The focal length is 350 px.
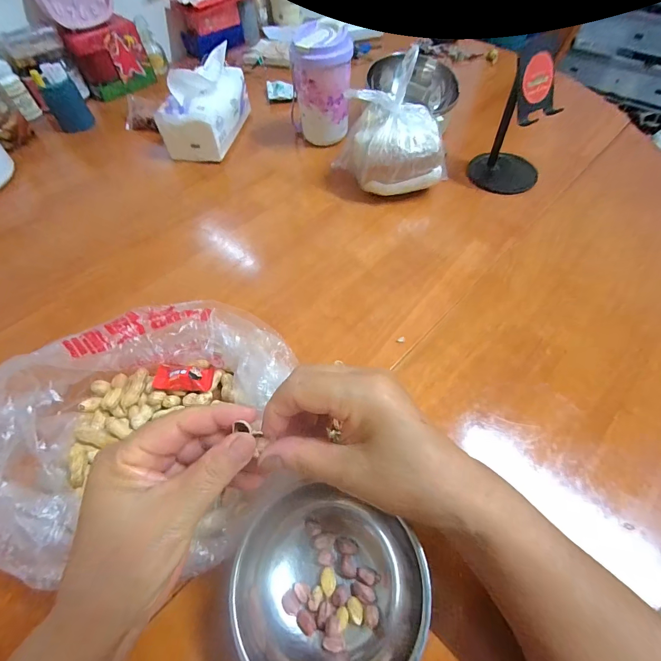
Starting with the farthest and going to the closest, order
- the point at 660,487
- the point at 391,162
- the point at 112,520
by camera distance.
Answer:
the point at 391,162
the point at 660,487
the point at 112,520

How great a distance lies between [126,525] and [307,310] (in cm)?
25.8

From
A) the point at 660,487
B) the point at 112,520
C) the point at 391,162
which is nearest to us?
the point at 112,520

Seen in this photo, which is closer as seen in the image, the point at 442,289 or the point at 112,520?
the point at 112,520

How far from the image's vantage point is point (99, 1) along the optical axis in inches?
26.69

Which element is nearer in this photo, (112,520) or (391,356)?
(112,520)

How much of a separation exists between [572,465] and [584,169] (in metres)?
0.46

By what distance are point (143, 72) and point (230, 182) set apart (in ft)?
1.49

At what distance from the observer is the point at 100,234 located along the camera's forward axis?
1.605 feet

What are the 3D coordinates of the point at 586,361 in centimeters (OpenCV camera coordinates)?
(25.4, 3.1, 34.6)

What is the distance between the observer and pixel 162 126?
0.53 meters

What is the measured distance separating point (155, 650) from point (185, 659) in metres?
0.02

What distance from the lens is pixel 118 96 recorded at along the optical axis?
74.2 cm

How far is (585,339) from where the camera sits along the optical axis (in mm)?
359

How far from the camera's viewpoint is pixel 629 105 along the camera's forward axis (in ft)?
6.48

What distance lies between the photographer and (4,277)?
43.4 cm

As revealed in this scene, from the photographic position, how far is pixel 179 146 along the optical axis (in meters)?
0.55

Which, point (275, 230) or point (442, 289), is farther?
point (275, 230)

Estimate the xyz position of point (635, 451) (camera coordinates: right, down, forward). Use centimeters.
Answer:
(25.9, 10.3, 29.7)

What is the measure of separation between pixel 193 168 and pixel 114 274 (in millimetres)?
244

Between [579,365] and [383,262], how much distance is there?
23.1 cm

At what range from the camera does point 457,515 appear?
0.612 ft

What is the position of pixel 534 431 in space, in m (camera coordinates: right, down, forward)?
(0.181, 0.090, 0.310)
